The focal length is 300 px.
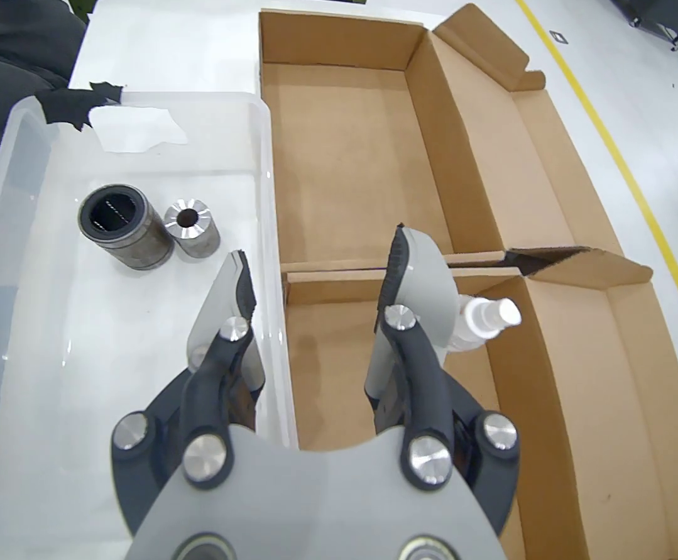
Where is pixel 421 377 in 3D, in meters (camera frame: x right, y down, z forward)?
(0.020, 0.024, 0.075)

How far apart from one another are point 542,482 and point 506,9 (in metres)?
2.48

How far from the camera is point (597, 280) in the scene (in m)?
0.33

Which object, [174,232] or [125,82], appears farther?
[125,82]

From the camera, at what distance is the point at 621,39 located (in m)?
1.95

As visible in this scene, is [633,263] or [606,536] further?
[633,263]

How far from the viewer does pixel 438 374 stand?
0.08m

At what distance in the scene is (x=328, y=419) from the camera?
10.83 inches

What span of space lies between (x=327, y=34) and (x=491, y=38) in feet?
0.76

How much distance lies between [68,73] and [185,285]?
1.761 feet

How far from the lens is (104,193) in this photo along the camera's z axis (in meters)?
0.23

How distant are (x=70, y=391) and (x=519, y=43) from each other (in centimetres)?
233.3

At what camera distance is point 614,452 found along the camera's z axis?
0.28 metres

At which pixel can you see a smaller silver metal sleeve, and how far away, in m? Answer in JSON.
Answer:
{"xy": [191, 229], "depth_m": 0.248}

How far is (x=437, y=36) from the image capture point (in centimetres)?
35.8

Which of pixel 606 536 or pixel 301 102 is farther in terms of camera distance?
pixel 301 102

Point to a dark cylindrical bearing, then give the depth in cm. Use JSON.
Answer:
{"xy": [120, 234], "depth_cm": 21.9}

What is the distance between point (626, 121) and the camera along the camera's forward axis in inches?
61.86

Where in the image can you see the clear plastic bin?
(127, 100)

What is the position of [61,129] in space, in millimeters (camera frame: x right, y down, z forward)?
(-239, -128, 229)
